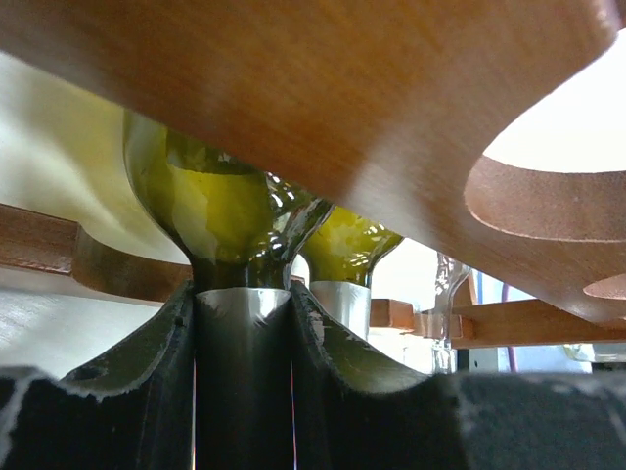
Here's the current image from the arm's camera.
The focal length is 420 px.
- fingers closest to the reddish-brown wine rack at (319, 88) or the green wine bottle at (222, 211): The green wine bottle
